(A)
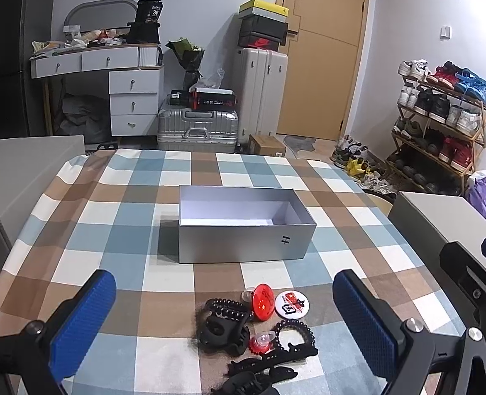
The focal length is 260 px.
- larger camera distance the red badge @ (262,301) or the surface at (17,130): the surface at (17,130)
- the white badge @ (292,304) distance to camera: 28.4 cm
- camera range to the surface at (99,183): 45.0 cm
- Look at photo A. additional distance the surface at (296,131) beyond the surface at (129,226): 197.6 cm
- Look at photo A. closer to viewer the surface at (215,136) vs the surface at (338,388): the surface at (338,388)
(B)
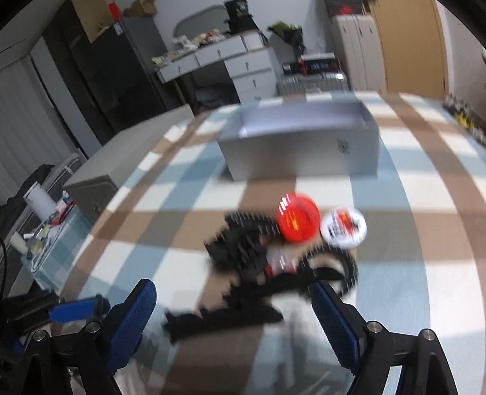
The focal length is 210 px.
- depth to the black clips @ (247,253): 16.0 cm
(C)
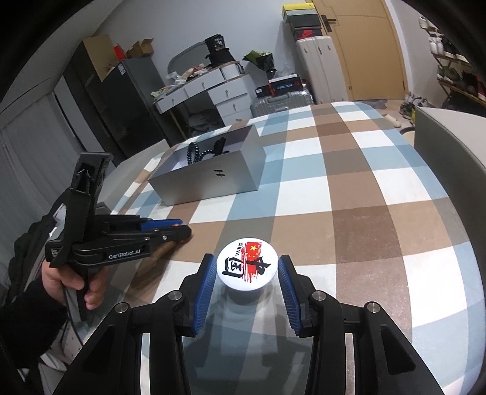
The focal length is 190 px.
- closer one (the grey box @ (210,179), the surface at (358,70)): the grey box @ (210,179)
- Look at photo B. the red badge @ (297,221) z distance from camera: 17.7 cm
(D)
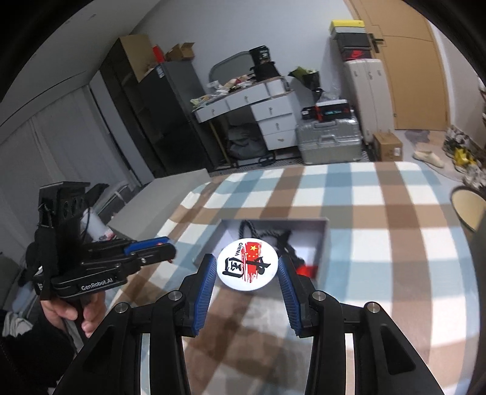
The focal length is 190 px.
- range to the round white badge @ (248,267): 12.2 cm
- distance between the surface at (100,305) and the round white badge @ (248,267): 20.4 cm
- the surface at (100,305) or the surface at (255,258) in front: the surface at (255,258)
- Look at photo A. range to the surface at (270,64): 148.0 cm
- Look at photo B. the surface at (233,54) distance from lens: 135.0 cm
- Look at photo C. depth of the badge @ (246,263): 11.9 cm
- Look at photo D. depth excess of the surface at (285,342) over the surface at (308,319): 11.7 cm
